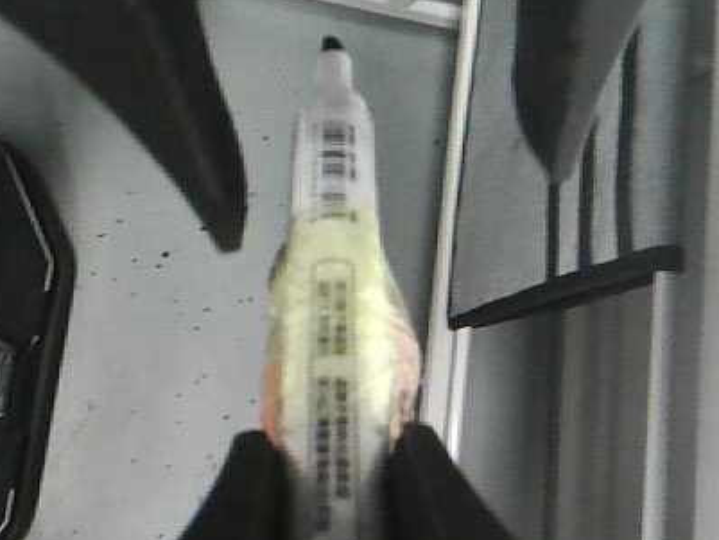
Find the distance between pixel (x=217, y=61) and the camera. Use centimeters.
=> roughly 111.3 centimeters
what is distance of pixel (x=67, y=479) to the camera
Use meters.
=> roughly 0.986 meters
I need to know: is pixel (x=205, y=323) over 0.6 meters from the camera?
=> yes
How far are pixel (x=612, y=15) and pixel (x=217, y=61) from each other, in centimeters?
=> roughly 103.9 centimeters
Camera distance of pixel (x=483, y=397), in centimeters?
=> roughly 109.7 centimeters
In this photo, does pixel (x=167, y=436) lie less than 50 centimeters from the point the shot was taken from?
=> no
